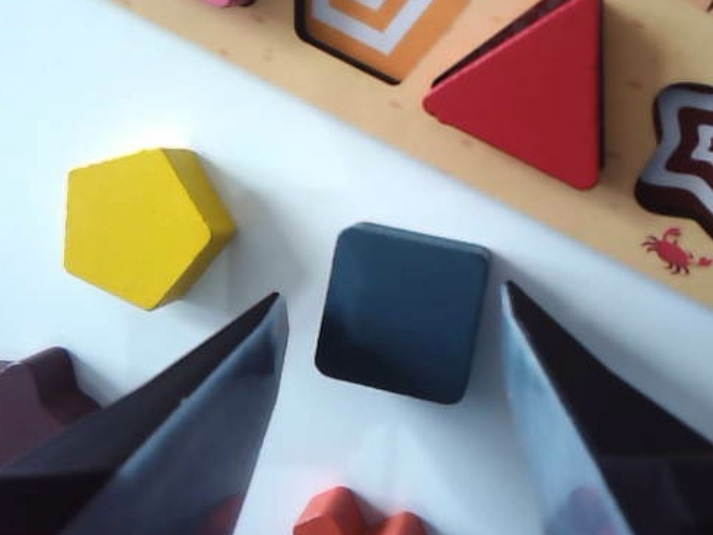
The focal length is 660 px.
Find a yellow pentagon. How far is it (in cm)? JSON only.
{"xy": [149, 220], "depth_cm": 14.3}
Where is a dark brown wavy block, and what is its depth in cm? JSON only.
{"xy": [12, 403], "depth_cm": 15.1}
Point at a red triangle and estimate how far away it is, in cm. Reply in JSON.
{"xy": [525, 92], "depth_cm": 12.0}
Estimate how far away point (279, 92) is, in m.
0.144
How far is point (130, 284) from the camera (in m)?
0.146
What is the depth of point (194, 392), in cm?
7.7
